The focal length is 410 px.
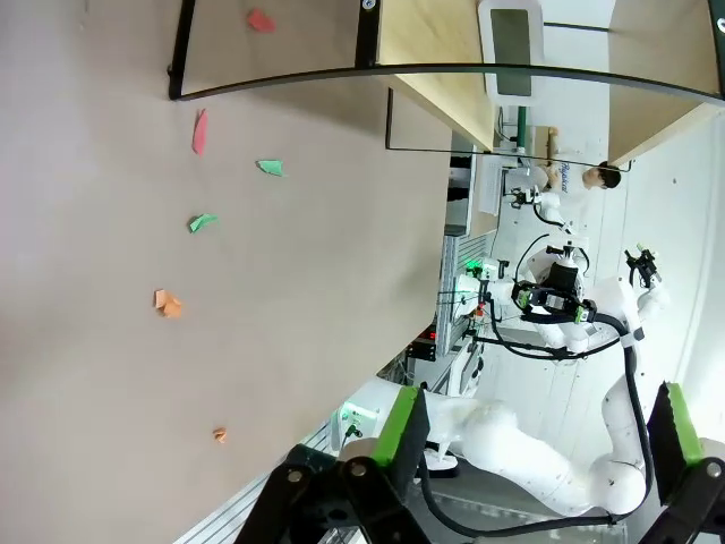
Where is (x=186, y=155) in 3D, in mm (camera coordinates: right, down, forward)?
(-162, -120, 320)

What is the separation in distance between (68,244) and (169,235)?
0.106 m

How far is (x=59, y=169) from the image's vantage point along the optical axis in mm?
197

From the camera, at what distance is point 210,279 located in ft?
1.246

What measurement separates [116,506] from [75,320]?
158 mm

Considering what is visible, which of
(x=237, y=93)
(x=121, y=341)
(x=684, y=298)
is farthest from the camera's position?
(x=684, y=298)

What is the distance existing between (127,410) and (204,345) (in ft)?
0.376

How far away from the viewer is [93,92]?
0.682ft

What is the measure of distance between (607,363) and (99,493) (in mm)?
2548

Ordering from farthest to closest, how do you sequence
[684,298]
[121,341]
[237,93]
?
[684,298]
[237,93]
[121,341]

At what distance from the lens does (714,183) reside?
1.707 meters

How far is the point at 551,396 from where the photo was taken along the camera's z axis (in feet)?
7.662

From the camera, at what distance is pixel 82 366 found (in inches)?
9.16

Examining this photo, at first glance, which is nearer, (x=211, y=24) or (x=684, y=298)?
(x=211, y=24)

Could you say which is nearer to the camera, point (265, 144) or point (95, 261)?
point (95, 261)

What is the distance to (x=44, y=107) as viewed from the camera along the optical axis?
173mm

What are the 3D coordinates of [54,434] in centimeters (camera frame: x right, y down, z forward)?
(-21.3, 9.5, 20.5)

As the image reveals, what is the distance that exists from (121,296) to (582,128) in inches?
98.47

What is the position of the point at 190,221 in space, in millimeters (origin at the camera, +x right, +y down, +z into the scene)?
(-162, -64, 341)

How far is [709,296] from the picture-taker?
180.2 centimetres

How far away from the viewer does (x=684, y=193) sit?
1800 mm

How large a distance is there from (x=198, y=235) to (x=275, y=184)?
160 millimetres

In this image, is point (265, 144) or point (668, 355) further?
point (668, 355)
